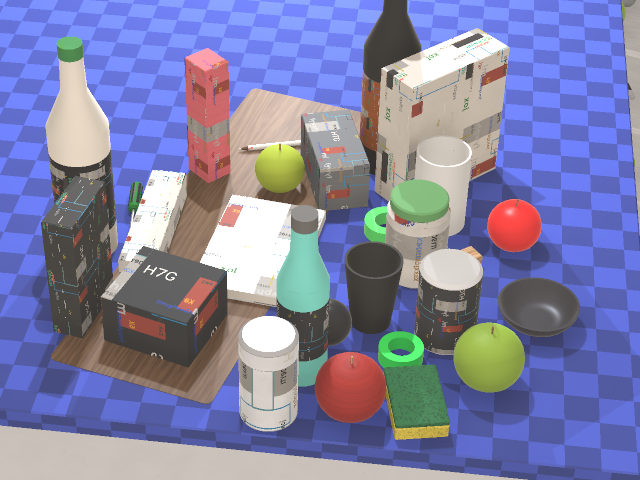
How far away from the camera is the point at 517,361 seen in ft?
5.614

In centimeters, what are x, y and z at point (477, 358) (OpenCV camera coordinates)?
(17.8, 13.4, 170.3)

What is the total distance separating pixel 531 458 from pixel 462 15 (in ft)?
3.156

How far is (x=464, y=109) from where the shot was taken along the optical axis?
197.7 centimetres

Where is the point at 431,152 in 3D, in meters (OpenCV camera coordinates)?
(0.145, -0.114, 1.966)

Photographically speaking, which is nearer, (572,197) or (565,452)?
(565,452)

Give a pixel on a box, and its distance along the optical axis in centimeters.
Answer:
(165, 306), 174.5 centimeters

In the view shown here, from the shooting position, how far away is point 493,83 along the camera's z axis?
1988 mm

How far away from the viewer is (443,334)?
5.809ft

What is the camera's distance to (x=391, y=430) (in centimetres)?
169.8

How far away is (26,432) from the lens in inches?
116.68

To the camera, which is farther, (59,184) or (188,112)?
(188,112)

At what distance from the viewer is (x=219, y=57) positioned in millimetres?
1964

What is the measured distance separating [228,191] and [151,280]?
0.290m

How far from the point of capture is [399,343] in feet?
5.896

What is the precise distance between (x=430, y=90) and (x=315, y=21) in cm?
53.0

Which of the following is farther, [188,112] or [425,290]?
[188,112]

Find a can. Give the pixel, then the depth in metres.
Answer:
(447, 298), 1.735 metres

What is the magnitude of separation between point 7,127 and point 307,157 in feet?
1.446
